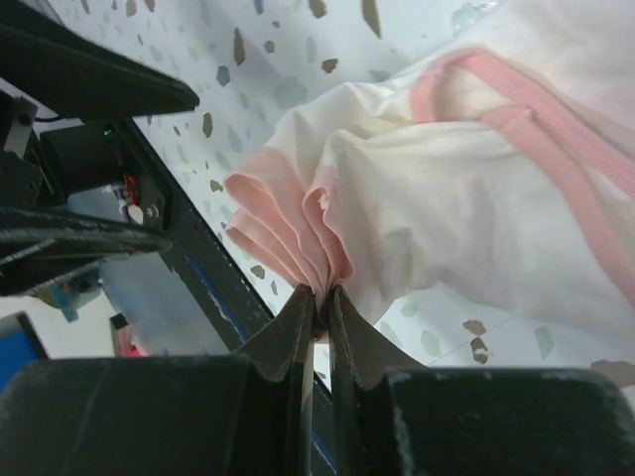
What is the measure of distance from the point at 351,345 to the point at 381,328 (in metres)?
0.14

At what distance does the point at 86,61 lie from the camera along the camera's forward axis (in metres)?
0.14

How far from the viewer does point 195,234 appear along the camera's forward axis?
0.36m

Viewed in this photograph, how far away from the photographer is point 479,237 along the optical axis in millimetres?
144

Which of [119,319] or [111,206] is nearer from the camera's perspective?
[111,206]

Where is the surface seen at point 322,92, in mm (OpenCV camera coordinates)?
(-1, -73, 187)

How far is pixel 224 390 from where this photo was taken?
0.03 m

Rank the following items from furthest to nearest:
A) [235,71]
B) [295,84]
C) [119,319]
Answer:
[119,319], [235,71], [295,84]

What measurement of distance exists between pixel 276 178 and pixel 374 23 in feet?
0.26

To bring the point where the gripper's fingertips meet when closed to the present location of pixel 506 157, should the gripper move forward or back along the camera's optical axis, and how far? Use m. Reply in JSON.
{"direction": "back", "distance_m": 0.019}

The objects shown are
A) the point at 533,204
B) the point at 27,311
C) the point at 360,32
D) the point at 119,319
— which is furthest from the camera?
the point at 27,311

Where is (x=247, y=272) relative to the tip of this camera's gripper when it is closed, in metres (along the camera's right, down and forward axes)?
(-0.062, 0.005, 0.169)

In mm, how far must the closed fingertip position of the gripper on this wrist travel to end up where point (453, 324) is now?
74

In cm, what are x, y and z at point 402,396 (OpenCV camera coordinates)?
(0.6, 1.2, 3.2)

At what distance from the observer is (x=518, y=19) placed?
0.12m

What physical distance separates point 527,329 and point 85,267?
0.18 m

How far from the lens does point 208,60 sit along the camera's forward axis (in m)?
0.25

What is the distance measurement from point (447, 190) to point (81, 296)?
0.89 m

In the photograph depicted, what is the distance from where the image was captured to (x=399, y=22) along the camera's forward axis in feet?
0.48

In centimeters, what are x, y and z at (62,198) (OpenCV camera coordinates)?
(-24.3, -4.2, 35.6)

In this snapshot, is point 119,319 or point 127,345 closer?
point 119,319

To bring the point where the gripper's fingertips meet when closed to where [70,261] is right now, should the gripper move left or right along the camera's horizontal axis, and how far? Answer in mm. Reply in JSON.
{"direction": "left", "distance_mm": 102}

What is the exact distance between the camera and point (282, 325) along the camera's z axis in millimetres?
99

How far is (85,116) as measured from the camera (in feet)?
0.58

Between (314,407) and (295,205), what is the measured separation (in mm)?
239

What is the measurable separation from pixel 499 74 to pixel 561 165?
0.04 metres

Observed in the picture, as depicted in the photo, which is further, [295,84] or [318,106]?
[295,84]
